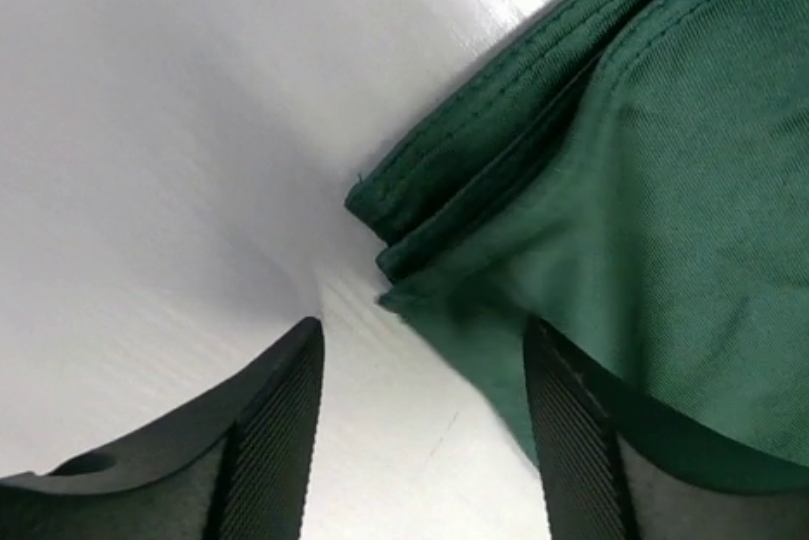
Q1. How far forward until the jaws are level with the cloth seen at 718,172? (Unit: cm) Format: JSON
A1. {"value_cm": 2.5}

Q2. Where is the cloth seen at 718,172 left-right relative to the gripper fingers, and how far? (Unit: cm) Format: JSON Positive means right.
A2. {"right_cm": 6.4}

